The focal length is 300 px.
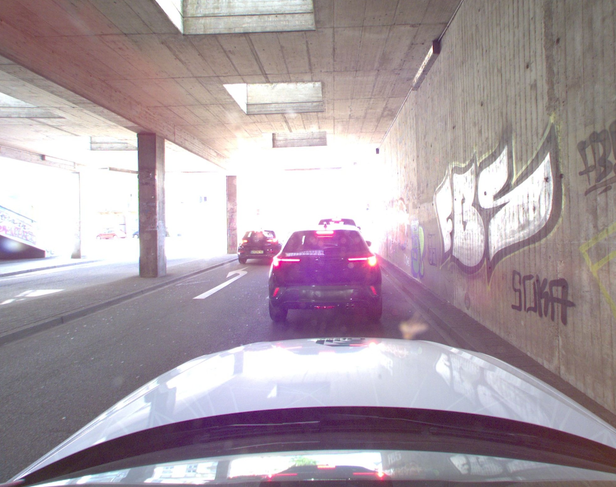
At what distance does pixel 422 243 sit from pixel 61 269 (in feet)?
47.7

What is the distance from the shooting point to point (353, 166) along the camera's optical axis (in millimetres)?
16340

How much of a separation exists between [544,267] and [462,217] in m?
1.93

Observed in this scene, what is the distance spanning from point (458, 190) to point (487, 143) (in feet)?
3.62

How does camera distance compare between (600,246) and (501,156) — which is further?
(501,156)

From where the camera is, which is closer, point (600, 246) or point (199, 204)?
point (600, 246)

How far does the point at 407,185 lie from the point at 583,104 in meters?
5.89

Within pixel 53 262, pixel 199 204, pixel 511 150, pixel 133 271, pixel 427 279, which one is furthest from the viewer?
pixel 199 204

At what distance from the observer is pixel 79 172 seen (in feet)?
54.8

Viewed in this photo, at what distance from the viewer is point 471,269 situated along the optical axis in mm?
4336

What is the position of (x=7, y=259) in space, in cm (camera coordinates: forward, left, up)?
(1667, 1477, -72)

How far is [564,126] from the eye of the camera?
2395mm

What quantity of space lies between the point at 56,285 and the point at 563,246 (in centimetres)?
1122

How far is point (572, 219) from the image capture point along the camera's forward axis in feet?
7.78

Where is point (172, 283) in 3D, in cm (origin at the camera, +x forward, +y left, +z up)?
(851, 353, -101)

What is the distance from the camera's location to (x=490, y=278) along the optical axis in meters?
3.80

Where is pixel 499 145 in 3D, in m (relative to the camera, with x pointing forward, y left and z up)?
(3.41, -2.35, 1.19)

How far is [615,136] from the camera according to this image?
1920 mm

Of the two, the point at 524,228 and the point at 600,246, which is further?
the point at 524,228

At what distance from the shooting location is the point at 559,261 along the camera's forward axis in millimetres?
2550

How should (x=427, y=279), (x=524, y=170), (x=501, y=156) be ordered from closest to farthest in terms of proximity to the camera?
(x=524, y=170) < (x=501, y=156) < (x=427, y=279)

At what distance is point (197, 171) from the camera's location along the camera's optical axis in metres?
18.1

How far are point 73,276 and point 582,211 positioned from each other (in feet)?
43.1
